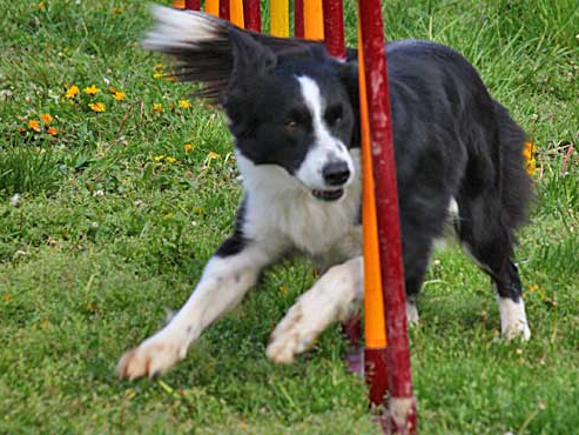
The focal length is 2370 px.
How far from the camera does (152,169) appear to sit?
35.7 ft

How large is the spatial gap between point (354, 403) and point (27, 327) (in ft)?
5.22

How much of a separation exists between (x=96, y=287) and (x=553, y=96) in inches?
197

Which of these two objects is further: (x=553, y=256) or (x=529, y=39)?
(x=529, y=39)

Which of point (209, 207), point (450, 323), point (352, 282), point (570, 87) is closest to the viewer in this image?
point (352, 282)

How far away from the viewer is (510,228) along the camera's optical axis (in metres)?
8.69

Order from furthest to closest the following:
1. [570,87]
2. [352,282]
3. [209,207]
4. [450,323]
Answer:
[570,87], [209,207], [450,323], [352,282]

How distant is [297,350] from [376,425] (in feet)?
1.29

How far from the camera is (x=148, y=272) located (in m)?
9.03

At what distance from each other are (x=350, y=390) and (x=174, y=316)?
56 centimetres

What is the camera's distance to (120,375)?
652 centimetres

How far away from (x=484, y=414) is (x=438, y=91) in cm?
139

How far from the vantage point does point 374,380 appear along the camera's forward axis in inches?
260

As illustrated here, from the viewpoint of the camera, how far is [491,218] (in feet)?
27.5

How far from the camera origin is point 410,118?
23.5 ft

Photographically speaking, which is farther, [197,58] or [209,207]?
[209,207]

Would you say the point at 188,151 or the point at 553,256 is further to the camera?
the point at 188,151

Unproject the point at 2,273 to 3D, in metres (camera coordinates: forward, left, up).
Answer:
(8.93, 1.08, -0.21)

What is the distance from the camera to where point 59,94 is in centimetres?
1226

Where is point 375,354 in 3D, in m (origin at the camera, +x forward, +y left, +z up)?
(6.49, -0.23, -0.37)

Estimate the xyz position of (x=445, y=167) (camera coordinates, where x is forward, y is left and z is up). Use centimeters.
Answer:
(737, -49, 16)

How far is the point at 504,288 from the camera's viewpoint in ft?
27.6

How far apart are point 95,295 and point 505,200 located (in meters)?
1.55
